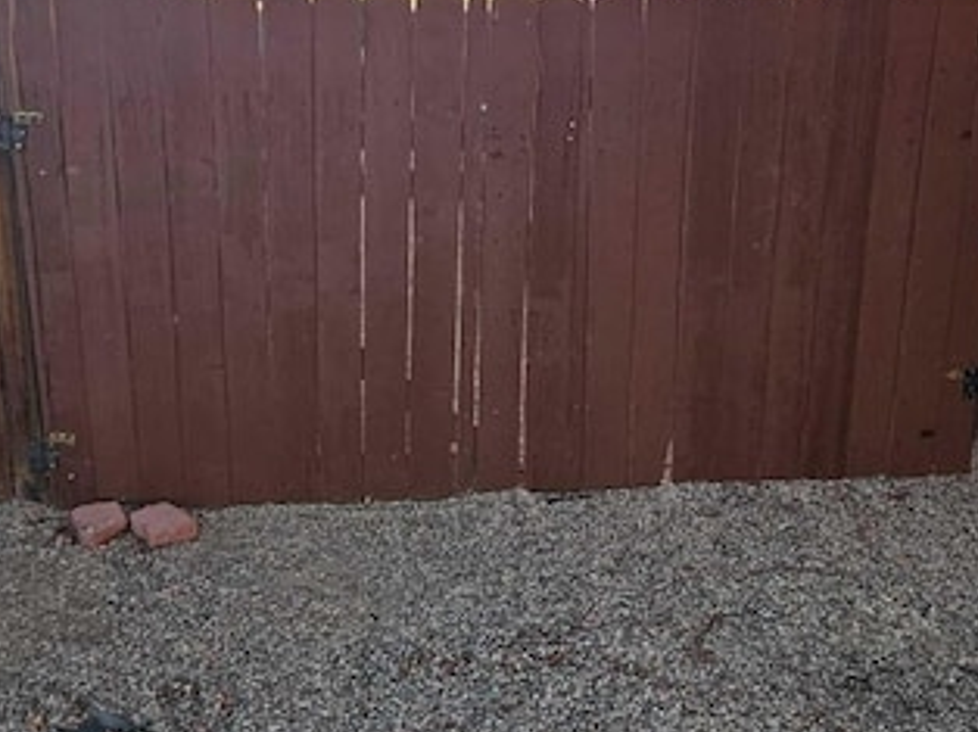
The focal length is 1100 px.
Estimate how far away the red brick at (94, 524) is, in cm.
384.2
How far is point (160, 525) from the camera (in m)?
3.818
